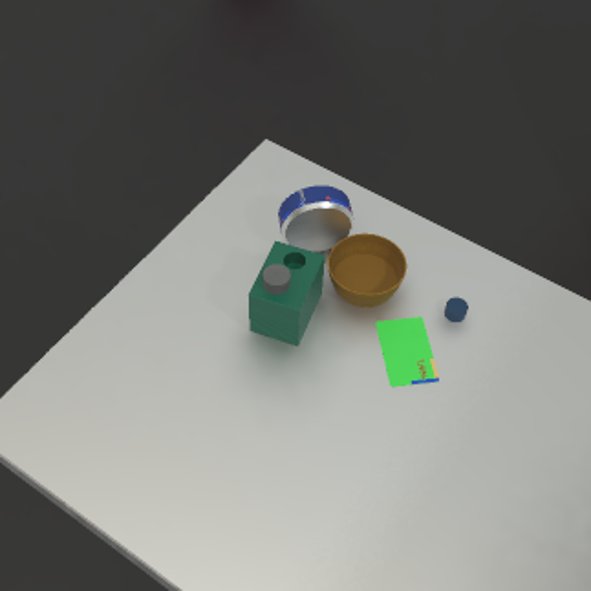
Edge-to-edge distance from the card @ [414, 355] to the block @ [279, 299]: 2.8 inches
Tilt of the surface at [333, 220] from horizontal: 90°
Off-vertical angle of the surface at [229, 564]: 90°
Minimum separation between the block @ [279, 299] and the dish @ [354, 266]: 0.3 inches
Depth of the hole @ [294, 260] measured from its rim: 0.7 inches
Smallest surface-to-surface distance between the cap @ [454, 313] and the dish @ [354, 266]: 2.2 inches
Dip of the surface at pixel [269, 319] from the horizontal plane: 90°
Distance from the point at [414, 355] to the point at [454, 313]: 2.7 inches
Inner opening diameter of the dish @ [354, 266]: 3.4 inches
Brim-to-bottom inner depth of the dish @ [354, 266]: 1.1 inches
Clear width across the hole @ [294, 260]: 1.0 inches
